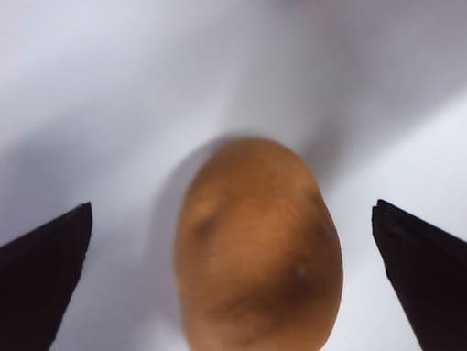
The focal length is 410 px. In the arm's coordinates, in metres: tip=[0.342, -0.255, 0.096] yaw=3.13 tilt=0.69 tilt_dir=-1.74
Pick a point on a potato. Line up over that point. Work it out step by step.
Potato: at (256, 246)
Going straight down, the gripper lands at: (225, 224)
Offset right in the image ≈ 0.011 m
Offset up in the image ≈ -0.009 m
Image right, in the arm's axes = (cos(yaw), sin(yaw)) = (cos(3.13), sin(3.13)) = (-1.000, 0.012)
Image up, in the arm's axes = (-sin(yaw), cos(yaw)) = (-0.012, -1.000)
Move = offset right * image right + offset up * image up = 0.011 * (-1.000, 0.012) + (-0.009) * (-0.012, -1.000) = (-0.011, 0.009) m
New position = tip + move = (0.342, -0.255) + (-0.011, 0.009) = (0.331, -0.246) m
Distance to move = sqrt((-0.011)^2 + 0.009^2) = 0.014 m
Lined up before the move (within 0.02 m)? 0.014 < 0.02, so yes
